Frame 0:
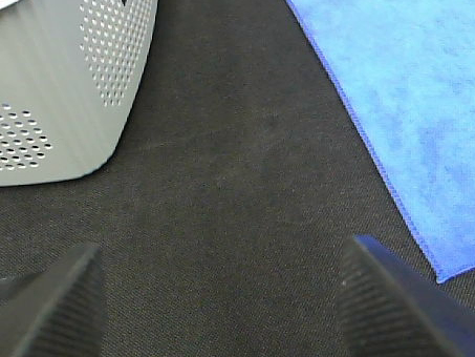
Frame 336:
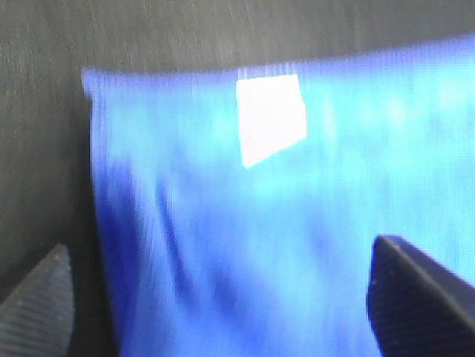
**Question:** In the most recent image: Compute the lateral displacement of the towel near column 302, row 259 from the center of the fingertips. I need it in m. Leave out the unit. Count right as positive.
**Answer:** 0.031

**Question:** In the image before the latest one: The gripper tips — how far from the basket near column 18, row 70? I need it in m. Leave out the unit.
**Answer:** 0.264

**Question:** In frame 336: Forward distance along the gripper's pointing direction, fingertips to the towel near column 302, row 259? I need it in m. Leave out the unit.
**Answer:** 0.054

